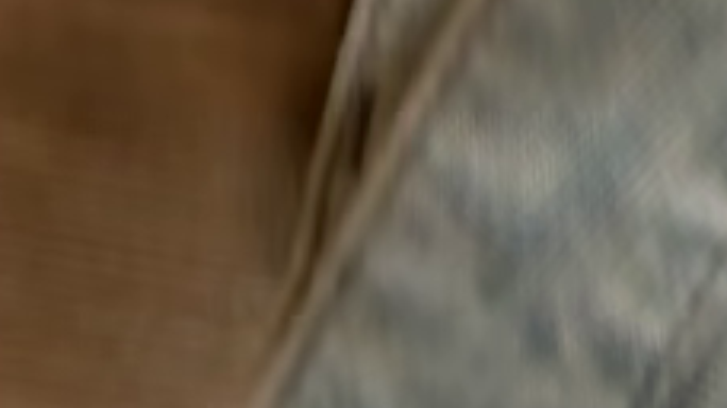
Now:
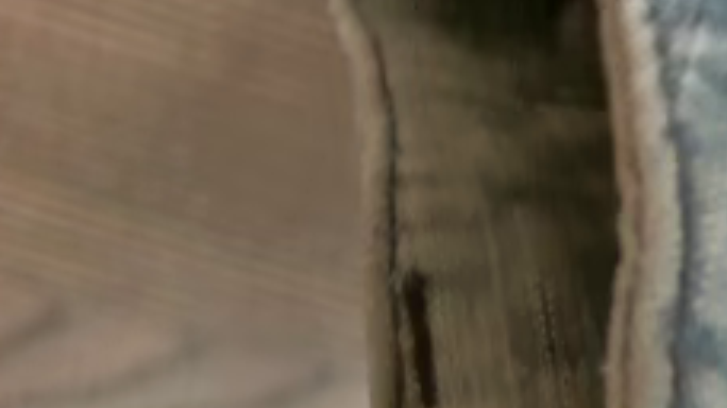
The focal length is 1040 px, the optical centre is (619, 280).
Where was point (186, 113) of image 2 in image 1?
[1, 228]
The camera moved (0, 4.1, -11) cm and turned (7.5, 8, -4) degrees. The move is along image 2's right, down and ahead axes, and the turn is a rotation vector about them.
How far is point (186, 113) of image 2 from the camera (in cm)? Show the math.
Match in image 1: (1, 228)
Lens distortion: small
Without the rotation = (1, 228) rotated by (-7.5, -8, 4) degrees = (-213, 313)
Disparity in x = -213 − 186 = -399 px
Pixels from centre = -213 − 619 = -832 px
Depth = (focal length × move right − pixels from centre × move ahead) / disparity = (1040 × 0 − (-832) × (-11)) / (-399) = (0 − 9152) / (-399) = -9152 / (-399) = 22.9 cm
